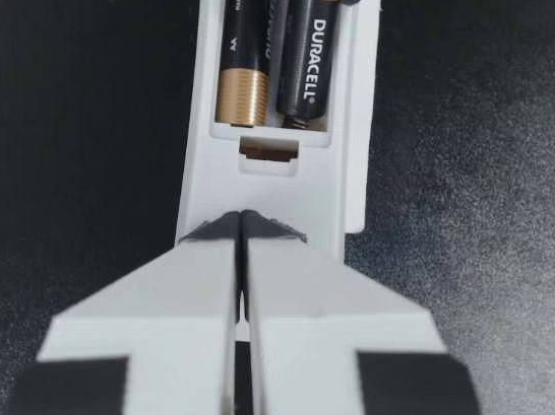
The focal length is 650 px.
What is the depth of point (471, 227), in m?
0.200
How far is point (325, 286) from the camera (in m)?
0.077
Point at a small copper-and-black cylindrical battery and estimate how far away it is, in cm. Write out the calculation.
Position in the image: (244, 48)
Opposite edges: (222, 40), (267, 42)
Size in pixels = sqrt((267 - 222)^2 + (42 - 40)^2) = 45 px
Actual size ≈ 1.2 cm
Distance = focal length * actual size / size in pixels = 650 * 1.2 / 45 = 17.3 cm
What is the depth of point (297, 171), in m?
0.167
